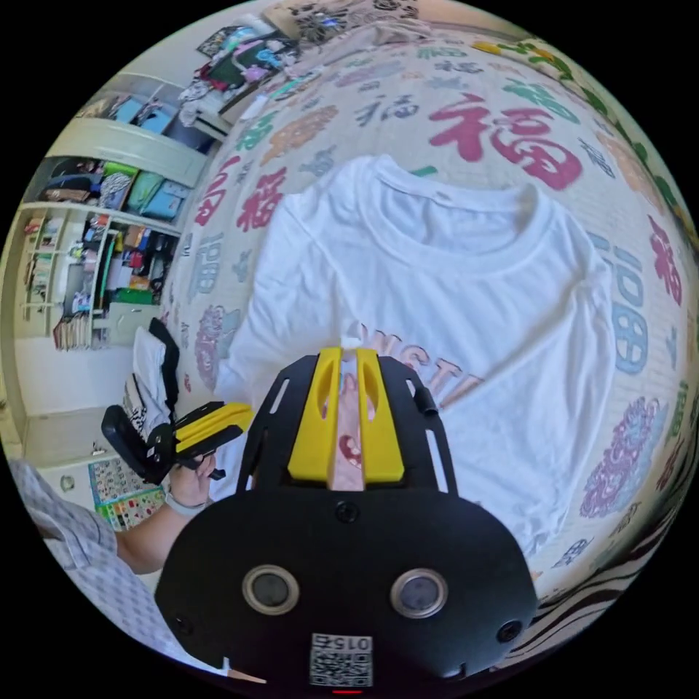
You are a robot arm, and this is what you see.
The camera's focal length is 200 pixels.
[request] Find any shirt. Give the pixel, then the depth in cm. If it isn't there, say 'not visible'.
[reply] (510, 291), 12.9 cm
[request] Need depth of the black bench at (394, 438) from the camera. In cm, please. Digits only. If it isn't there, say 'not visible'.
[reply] not visible
